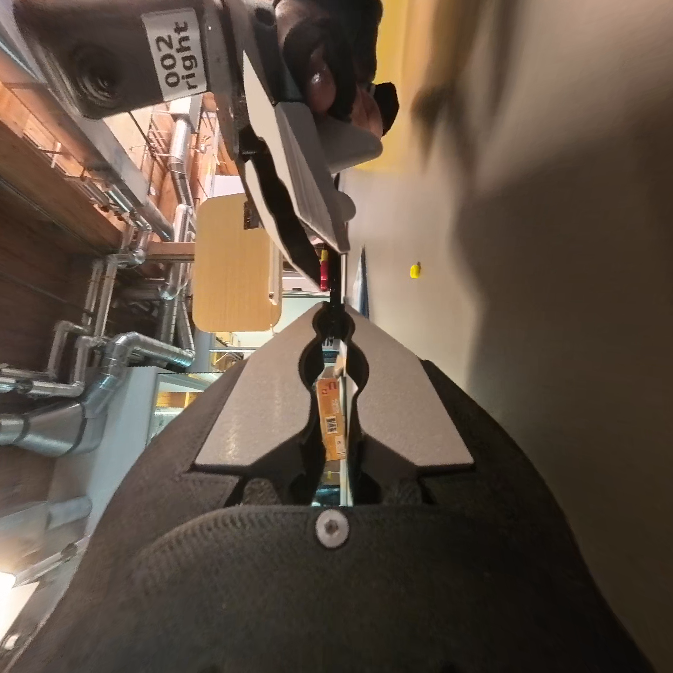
How far is point (253, 398) from where the picture was taken? Report lengths in centimetres. Format: JSON
Answer: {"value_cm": 8.1}
Does point (110, 325) appear closer to the camera than point (342, 102) in this picture? Format: JSON
Answer: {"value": false}
Say whether point (221, 119) is located less than 10 centimeters from the camera that shot this. Format: JSON
Answer: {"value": false}
Point (517, 78) is less than 4 centimeters from camera, true? Format: JSON
Answer: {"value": false}
Please report the distance between the lens and point (489, 189). Report lengths in centimetres. Format: JSON
Answer: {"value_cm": 10.1}
From where this photo was taken, how far away is point (294, 6)? Report lengths in centimetres. Format: JSON
Answer: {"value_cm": 14.2}
